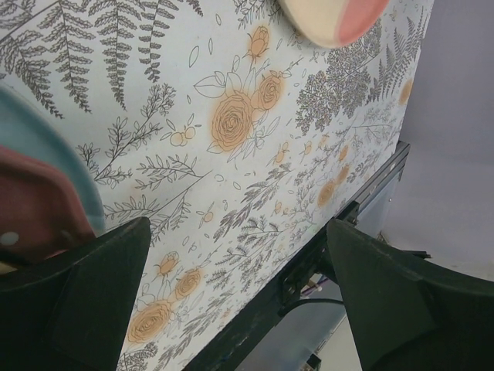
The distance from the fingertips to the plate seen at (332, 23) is 19.0 cm.
